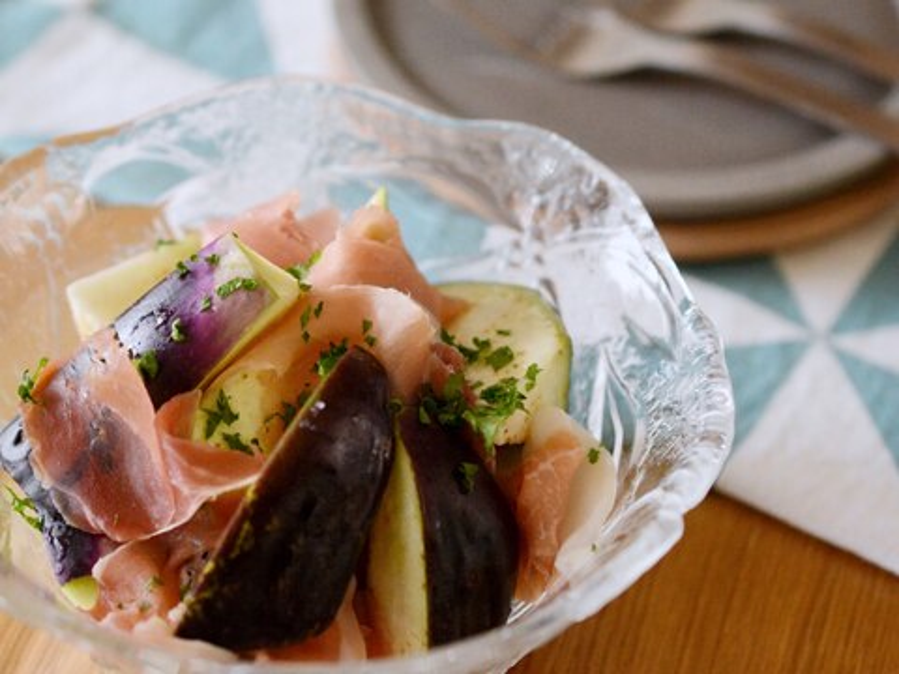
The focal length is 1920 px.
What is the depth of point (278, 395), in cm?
37.2
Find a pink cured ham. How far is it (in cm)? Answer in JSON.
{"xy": [122, 448], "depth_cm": 37.1}
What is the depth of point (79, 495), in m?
0.371
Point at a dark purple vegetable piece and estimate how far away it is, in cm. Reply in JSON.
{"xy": [300, 517], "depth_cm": 34.4}
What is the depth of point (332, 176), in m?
0.479
